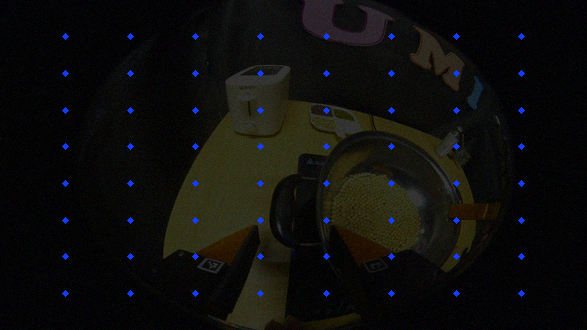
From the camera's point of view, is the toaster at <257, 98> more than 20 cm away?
Yes.
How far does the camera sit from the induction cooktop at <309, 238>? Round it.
18 cm.
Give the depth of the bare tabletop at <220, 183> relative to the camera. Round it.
26 cm.
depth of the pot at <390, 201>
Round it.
20 cm.
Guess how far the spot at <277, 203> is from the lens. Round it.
12 cm.
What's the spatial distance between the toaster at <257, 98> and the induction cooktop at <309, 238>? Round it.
29 cm.
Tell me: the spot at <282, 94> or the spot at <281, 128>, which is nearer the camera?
The spot at <282, 94>.
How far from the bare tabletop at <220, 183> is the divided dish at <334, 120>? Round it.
36 cm.
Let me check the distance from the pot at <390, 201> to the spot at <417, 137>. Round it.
49 cm.
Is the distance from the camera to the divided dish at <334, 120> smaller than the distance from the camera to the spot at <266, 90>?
No.
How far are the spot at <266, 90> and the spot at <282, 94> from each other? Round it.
6 cm.
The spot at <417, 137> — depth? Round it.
45 cm.
